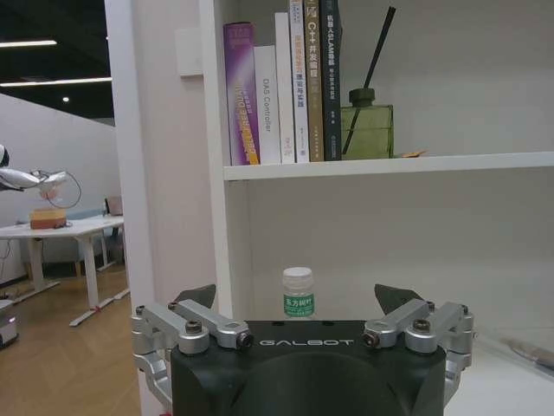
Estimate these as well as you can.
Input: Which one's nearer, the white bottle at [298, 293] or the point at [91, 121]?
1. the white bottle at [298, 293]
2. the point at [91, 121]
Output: 1.
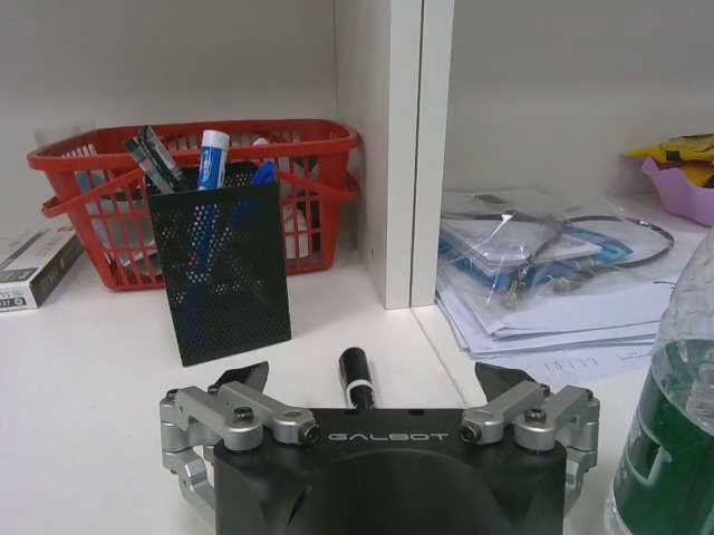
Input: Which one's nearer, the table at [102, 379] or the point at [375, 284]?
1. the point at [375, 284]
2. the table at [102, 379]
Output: 2.
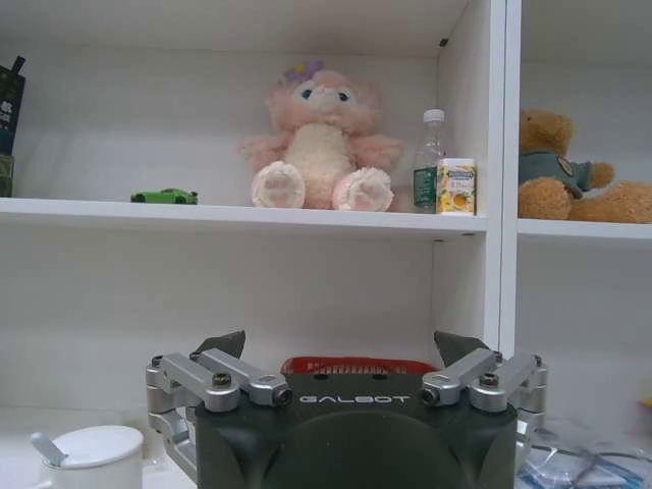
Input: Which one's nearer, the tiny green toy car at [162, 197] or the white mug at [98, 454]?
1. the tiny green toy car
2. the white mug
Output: 2.
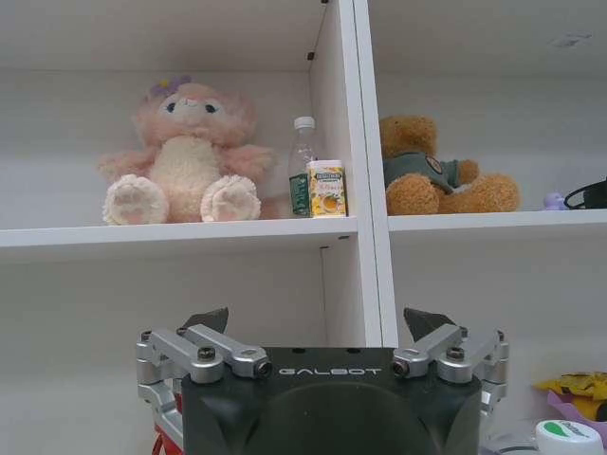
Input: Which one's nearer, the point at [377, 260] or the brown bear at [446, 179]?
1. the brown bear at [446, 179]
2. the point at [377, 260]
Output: 2.
